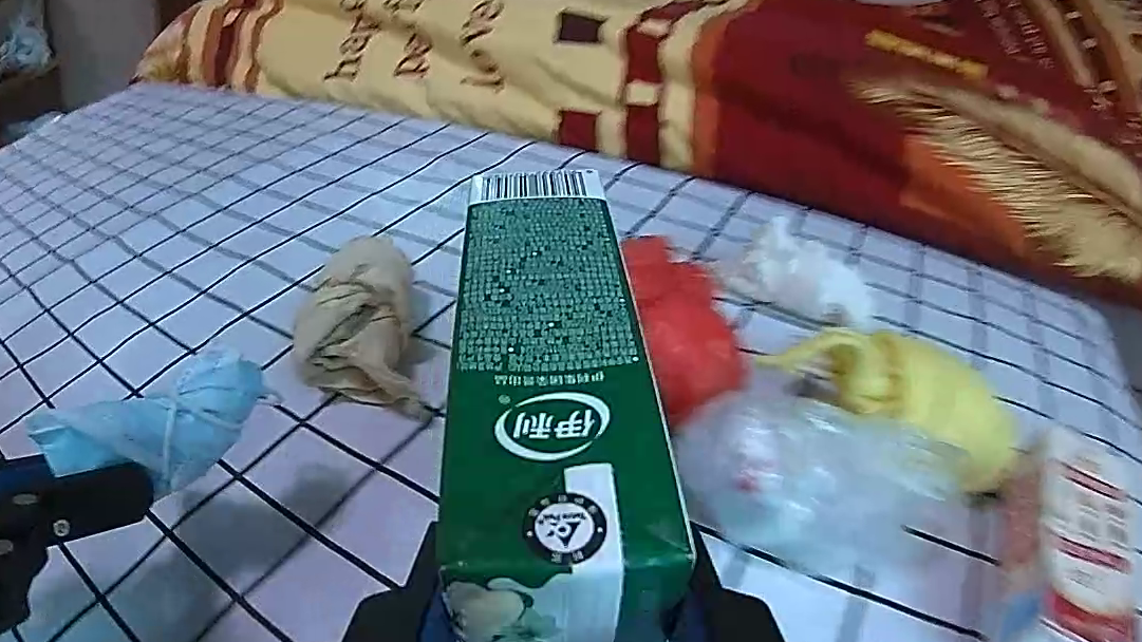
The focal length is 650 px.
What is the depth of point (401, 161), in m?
0.496
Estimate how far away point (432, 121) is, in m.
0.566
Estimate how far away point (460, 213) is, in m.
0.420
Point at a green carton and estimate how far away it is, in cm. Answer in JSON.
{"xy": [565, 540], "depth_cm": 8.9}
